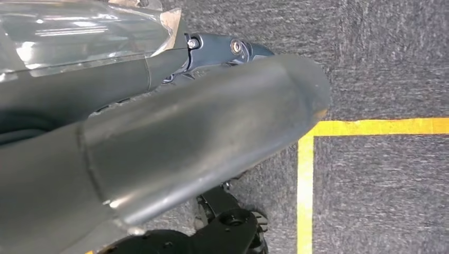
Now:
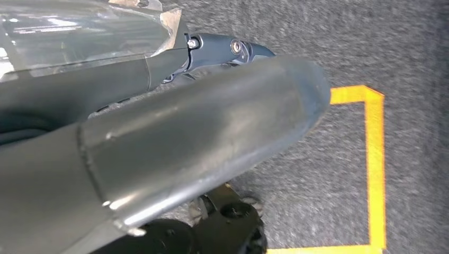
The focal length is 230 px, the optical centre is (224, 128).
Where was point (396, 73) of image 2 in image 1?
[403, 84]
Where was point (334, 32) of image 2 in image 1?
[340, 42]
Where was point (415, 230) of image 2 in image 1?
[421, 241]
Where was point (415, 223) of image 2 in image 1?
[421, 234]
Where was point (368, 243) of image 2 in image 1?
out of view
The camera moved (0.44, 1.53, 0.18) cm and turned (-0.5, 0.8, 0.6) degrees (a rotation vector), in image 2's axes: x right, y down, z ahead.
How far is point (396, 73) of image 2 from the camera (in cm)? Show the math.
Same point in image 1: (403, 84)
Lens distortion: small
Corrected for the turn = (403, 84) rotated by (0.5, -0.8, -0.6) degrees = (398, 81)
Parallax in y = 81 − 73 = 8 px, too small to triangulate
Depth ≈ 49.5 cm
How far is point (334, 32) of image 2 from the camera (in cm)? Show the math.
Same point in image 1: (340, 42)
Lens distortion: small
Corrected for the turn = (340, 42) rotated by (0.5, -0.8, -0.6) degrees = (335, 39)
Parallax in y = 39 − 32 = 7 px, too small to triangulate
Depth ≈ 48.4 cm
